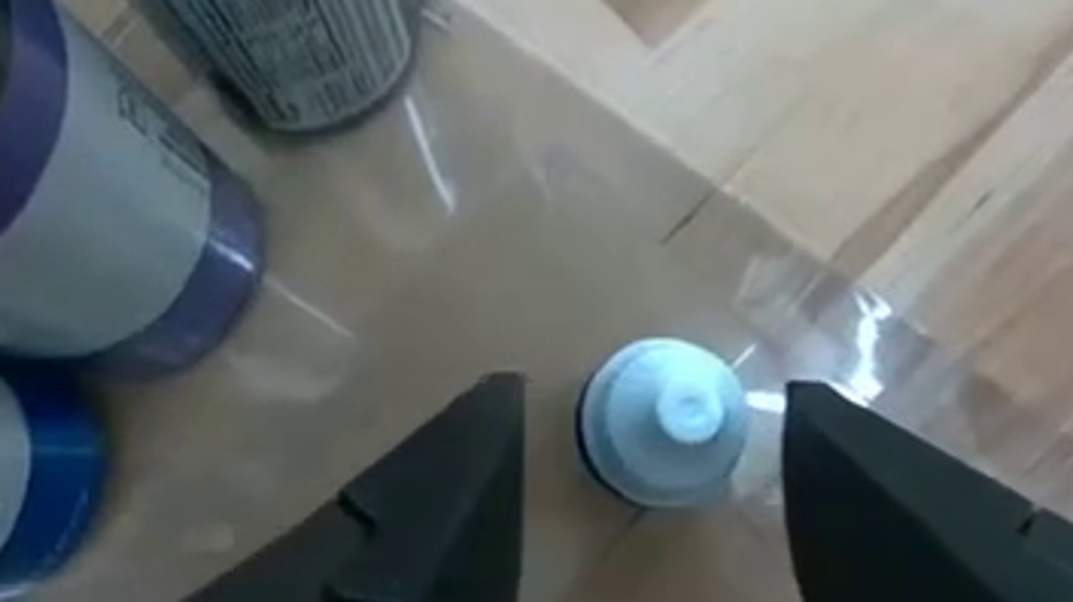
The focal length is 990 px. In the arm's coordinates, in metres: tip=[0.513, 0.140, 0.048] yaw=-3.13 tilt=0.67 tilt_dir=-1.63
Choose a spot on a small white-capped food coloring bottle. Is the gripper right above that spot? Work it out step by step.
Small white-capped food coloring bottle: at (667, 430)
Going straight down, the gripper lands at: (658, 445)
Offset right in the image ≈ 0.001 m
Offset up in the image ≈ 0.002 m
Image right, in the arm's axes = (cos(yaw), sin(yaw)) = (cos(-3.13), sin(-3.13)) = (-1.000, -0.012)
Image up, in the arm's axes = (-sin(yaw), cos(yaw)) = (0.012, -1.000)
Move = offset right · image right + offset up · image up = 0.001 · (-1.000, -0.012) + 0.002 · (0.012, -1.000) = (-0.001, -0.002) m
Goal = tip + move = (0.513, 0.140) + (-0.001, -0.002) = (0.512, 0.138) m
Length of the move = √((-0.001)² + (-0.002)²) = 0.002 m
Lined up (within 0.02 m)? 0.002 < 0.02, so yes
